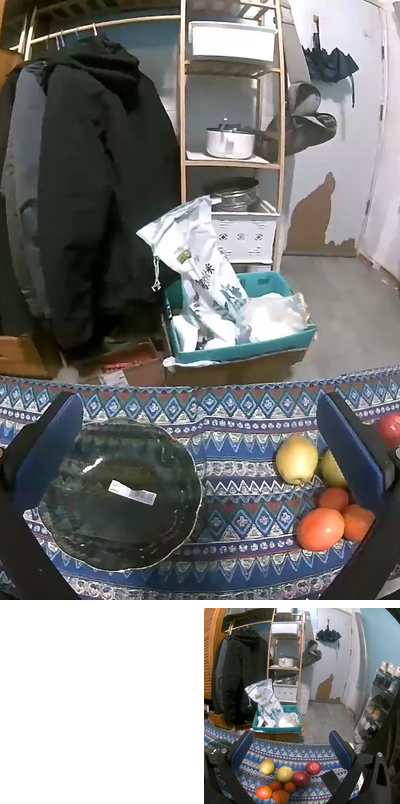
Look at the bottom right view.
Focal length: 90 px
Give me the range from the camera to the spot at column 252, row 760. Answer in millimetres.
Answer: 335 millimetres.
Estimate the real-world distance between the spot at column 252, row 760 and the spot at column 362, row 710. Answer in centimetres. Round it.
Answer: 148 centimetres.
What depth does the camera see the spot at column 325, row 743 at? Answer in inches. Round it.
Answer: 19 inches.
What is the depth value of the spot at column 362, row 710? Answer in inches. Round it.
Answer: 48 inches.
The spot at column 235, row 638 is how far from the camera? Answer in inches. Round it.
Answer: 17 inches.
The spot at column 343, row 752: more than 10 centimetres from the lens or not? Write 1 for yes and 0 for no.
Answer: 0
